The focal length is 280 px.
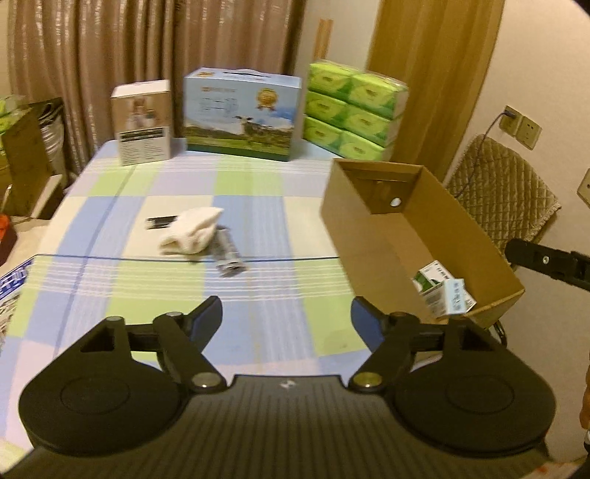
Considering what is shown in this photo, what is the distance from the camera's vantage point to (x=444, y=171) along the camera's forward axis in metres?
1.005

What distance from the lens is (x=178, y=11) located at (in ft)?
3.243

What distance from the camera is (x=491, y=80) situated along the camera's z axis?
2.271ft

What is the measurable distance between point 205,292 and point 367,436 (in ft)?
1.244

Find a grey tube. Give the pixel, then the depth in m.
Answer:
(228, 254), 0.421 m

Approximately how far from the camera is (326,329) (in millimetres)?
375

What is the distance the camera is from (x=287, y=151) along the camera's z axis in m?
0.682

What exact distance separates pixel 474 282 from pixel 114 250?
25.10 inches

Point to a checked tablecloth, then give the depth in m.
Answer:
(258, 206), 0.554 m

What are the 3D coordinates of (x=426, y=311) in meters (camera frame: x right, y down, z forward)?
(0.147, 0.082, 0.257)

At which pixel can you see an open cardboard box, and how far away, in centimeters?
[372,236], 36.1 centimeters

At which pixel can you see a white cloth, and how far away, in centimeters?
(192, 231), 40.6 centimeters

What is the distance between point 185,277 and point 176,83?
133.3cm

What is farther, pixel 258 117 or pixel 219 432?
pixel 258 117

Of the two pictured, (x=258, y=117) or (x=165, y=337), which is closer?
(x=165, y=337)

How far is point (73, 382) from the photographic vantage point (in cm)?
4.6

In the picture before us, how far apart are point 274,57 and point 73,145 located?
51.67 inches

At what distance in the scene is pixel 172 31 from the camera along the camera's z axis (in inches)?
41.39

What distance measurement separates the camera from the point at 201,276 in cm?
41.1

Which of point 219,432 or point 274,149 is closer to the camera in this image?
point 219,432

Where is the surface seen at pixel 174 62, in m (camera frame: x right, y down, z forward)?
(-0.616, -0.936, 1.196)
